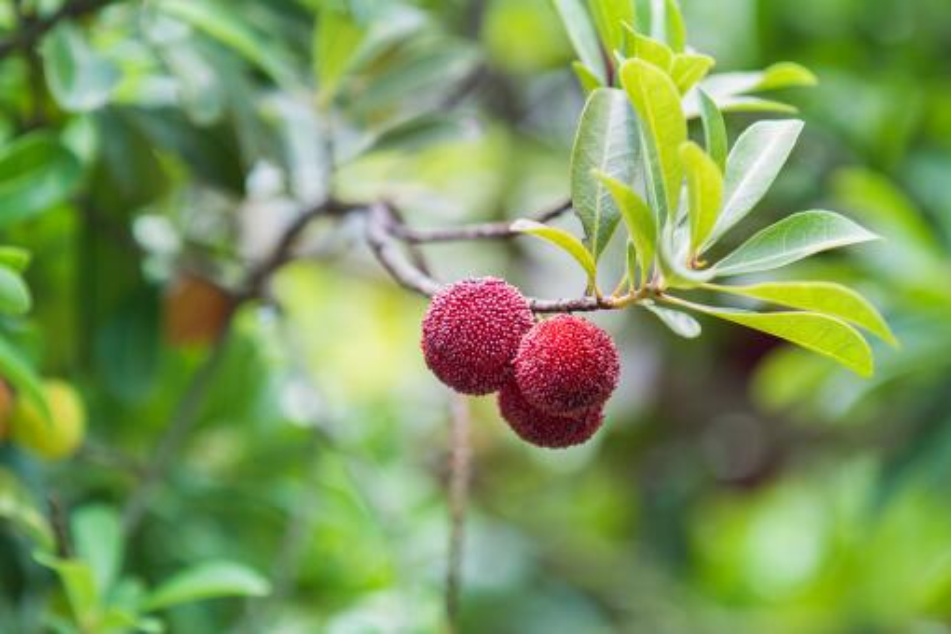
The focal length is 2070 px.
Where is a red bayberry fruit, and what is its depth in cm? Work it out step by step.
Pixel: (474, 334)
Opposite edges: (450, 386), (498, 280)
Size in the image = sqrt((498 - 450)**2 + (386 - 280)**2) = 116 px
Actual size ~ 2.5 cm
Distance from the camera = focal length * actual size / size in the image = 2070 * 2.5 / 116 = 44.6 cm
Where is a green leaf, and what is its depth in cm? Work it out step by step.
Pixel: (802, 332)
Opposite edges: (668, 297), (871, 353)
Size in the image = sqrt((871 - 668)**2 + (353 - 297)**2) = 211 px
Actual size ~ 4.5 cm
Distance from the camera = focal length * actual size / size in the image = 2070 * 4.5 / 211 = 44.1 cm
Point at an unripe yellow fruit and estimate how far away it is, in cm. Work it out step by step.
Pixel: (53, 427)
Opposite edges: (23, 446), (79, 398)
Size in the image = sqrt((79 - 23)**2 + (446 - 398)**2) = 74 px
Actual size ~ 2.1 cm
Distance from the camera = focal length * actual size / size in the image = 2070 * 2.1 / 74 = 58.7 cm
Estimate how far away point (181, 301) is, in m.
0.690
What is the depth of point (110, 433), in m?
0.694
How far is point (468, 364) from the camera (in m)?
0.447
